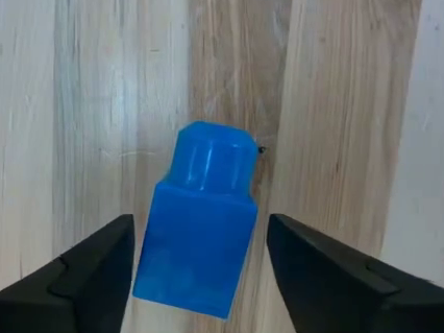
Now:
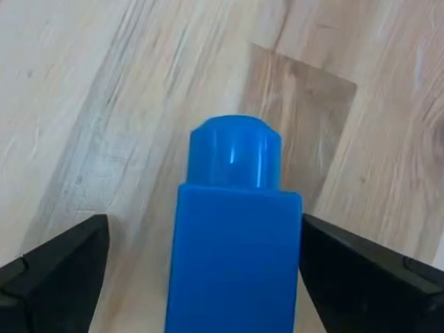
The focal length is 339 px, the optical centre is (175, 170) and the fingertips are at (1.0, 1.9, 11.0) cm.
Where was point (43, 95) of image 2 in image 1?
[18, 64]
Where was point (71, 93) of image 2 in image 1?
[40, 54]
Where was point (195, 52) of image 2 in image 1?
out of view
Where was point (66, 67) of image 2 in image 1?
[27, 32]
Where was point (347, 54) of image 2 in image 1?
out of view
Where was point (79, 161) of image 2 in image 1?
[70, 110]
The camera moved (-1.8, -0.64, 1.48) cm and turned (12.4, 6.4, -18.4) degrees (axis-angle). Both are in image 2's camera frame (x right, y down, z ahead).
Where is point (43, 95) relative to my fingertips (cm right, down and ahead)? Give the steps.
Match in image 1: (18, 64)
Lens distortion: small
With the camera's turn undone = (18, 64) rotated by (-12.4, -6.4, 18.4) degrees = (12, 87)
Disparity in x = 12 − 43 = -31 px
Pixels from centre = 12 − 175 = -163 px
Depth = (focal length × move right − pixels from centre × move ahead) ÷ disparity = (339 × (-1.8) − (-163) × 1.48) ÷ (-31) = (-610.2 − (-241.24)) ÷ (-31) = -368.96 ÷ (-31) = 11.9 cm
Right of the camera = (x − centre x) × depth ÷ focal length = (43 − 175) × 11.9 ÷ 339 = -4.6 cm
Down from the camera = (y − centre y) × depth ÷ focal length = (95 − 170) × 11.9 ÷ 339 = -2.6 cm
From the fingertips = (right, down, depth) − fingertips = (-4.6, -2.6, 11.9) − (1.0, 1.9, 11.0) = (-5.6, -4.5, 0.9) cm
Would the fingertips close on that exact spot? no
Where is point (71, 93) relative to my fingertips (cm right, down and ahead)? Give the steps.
Match in image 1: (40, 54)
Lens distortion: small
With the camera's turn undone = (40, 54) rotated by (-12.4, -6.4, 18.4) degrees = (37, 86)
Disparity in x = 37 − 71 = -34 px
Pixels from centre = 37 − 175 = -138 px
Depth = (focal length × move right − pixels from centre × move ahead) ÷ disparity = (339 × (-1.8) − (-138) × 1.48) ÷ (-34) = (-610.2 − (-204.24)) ÷ (-34) = -405.96 ÷ (-34) = 11.9 cm
Right of the camera = (x − centre x) × depth ÷ focal length = (71 − 175) × 11.9 ÷ 339 = -3.7 cm
Down from the camera = (y − centre y) × depth ÷ focal length = (93 − 170) × 11.9 ÷ 339 = -2.7 cm
From the fingertips = (right, down, depth) − fingertips = (-3.7, -2.7, 11.9) − (1.0, 1.9, 11.0) = (-4.7, -4.6, 0.9) cm
Would the fingertips close on that exact spot? no
